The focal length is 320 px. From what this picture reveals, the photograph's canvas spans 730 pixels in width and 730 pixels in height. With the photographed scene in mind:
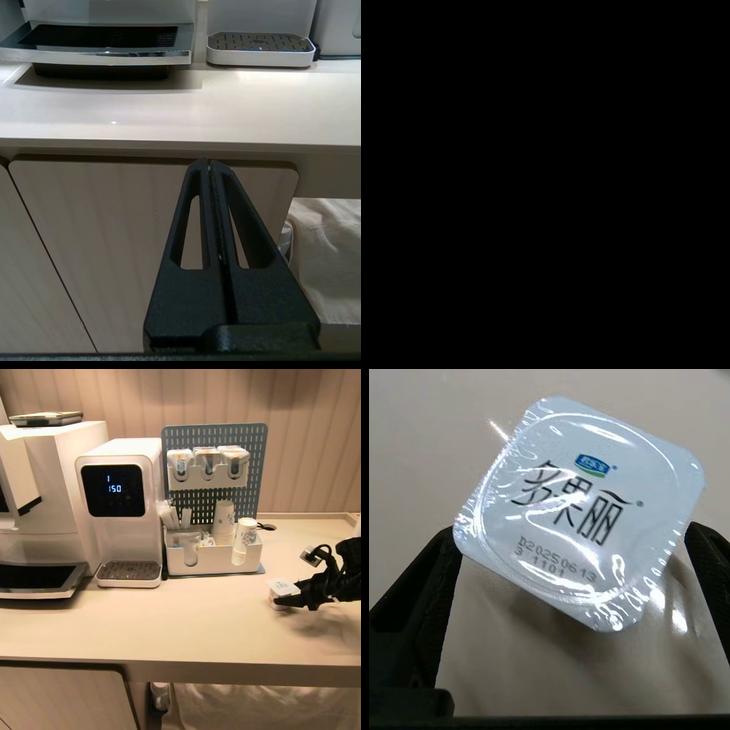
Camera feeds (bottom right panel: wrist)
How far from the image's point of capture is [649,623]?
154 millimetres

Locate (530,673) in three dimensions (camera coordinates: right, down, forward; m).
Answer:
(-0.009, 0.060, 0.158)

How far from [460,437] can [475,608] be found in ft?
0.35

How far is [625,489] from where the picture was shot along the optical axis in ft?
0.35

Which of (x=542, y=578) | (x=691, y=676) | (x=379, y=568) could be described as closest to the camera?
(x=542, y=578)

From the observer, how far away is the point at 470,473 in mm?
197

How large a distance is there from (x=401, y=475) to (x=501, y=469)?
0.12 meters

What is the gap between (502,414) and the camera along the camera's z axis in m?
0.21

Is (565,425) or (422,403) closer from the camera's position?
(565,425)

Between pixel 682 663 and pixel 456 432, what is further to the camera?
pixel 456 432

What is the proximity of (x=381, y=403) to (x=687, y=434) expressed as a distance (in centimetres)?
20.2

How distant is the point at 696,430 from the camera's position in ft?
0.58

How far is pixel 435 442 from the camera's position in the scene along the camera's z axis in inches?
8.23

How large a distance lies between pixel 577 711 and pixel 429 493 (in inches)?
5.74

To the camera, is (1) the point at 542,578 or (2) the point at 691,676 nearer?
(1) the point at 542,578

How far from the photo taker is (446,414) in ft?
0.70

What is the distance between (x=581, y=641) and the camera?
0.16 meters

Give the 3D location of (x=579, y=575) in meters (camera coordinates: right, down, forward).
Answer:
(0.009, 0.008, 0.098)

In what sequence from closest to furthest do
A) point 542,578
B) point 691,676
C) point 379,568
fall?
1. point 542,578
2. point 691,676
3. point 379,568

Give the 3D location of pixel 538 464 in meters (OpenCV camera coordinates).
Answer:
(-0.004, -0.029, 0.111)

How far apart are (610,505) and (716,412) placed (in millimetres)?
119

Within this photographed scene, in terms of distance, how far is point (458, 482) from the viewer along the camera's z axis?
7.76 inches

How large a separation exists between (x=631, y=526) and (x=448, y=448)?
147 mm
